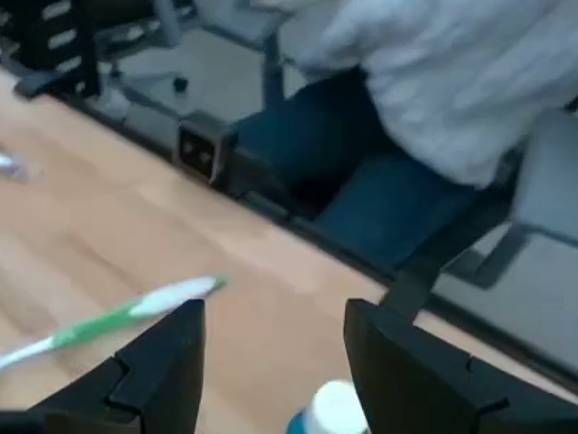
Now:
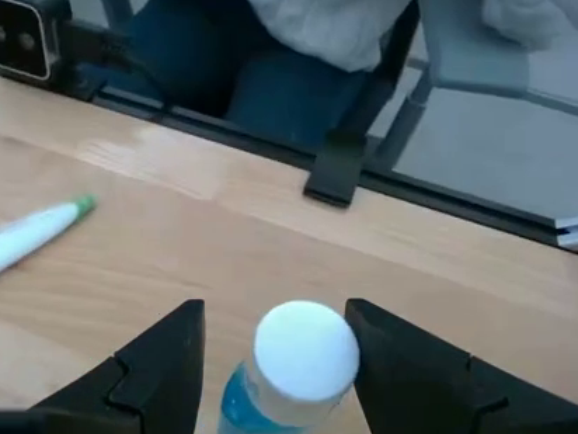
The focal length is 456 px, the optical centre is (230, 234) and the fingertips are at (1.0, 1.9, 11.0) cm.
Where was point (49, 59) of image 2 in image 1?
[216, 168]
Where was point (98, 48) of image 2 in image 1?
[251, 171]
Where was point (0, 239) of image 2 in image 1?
[163, 293]
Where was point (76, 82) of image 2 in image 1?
[230, 184]
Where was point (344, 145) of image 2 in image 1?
[418, 275]
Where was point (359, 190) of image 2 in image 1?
[423, 311]
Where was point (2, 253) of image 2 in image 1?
[162, 303]
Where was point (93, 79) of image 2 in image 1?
[242, 185]
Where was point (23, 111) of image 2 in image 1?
[191, 201]
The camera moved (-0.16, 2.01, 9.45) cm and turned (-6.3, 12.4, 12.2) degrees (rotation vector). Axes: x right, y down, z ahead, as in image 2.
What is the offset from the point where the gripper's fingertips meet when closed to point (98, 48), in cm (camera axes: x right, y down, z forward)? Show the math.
Match in image 1: (251, 171)
Lens distortion: small
Corrected for the turn = (251, 171) rotated by (6.3, -12.4, -12.2) degrees = (132, 125)
Parallax in y = 125 - 48 = 77 px
Pixels from centre = 125 - 234 = -109 px
Depth = (focal length · move down - pixels from centre · move ahead) / parallax = (456 · 2.01 - (-109) · 9.45) / 77 = (916.56 - (-1030.05)) / 77 = 1946.61 / 77 = 25.3 cm
Right of the camera = (x - centre x) · depth / focal length = (98 - 230) · 25.3 / 456 = -7.3 cm
Down from the camera = (y - centre y) · depth / focal length = (48 - 234) · 25.3 / 456 = -10.3 cm
From the fingertips = (right, down, depth) - fingertips = (-7.3, -10.3, 25.3) - (1.0, 1.9, 11.0) = (-8.3, -12.2, 14.3) cm
Between the fingers? no
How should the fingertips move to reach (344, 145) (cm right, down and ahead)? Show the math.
Match in image 1: (418, 275)
Lens distortion: small
Corrected for the turn = (418, 275) rotated by (6.3, -12.4, -12.2) degrees = (310, 196)
Parallax in y = 196 - 145 = 51 px
Pixels from centre = 196 - 234 = -38 px
Depth = (focal length · move down - pixels from centre · move ahead) / parallax = (456 · 2.01 - (-38) · 9.45) / 51 = (916.56 - (-359.1)) / 51 = 1275.66 / 51 = 25.0 cm
Right of the camera = (x - centre x) · depth / focal length = (344 - 230) · 25.0 / 456 = 6.2 cm
Down from the camera = (y - centre y) · depth / focal length = (145 - 234) · 25.0 / 456 = -4.9 cm
From the fingertips = (right, down, depth) - fingertips = (6.2, -4.9, 25.0) - (1.0, 1.9, 11.0) = (5.2, -6.8, 14.0) cm
Between the fingers? no
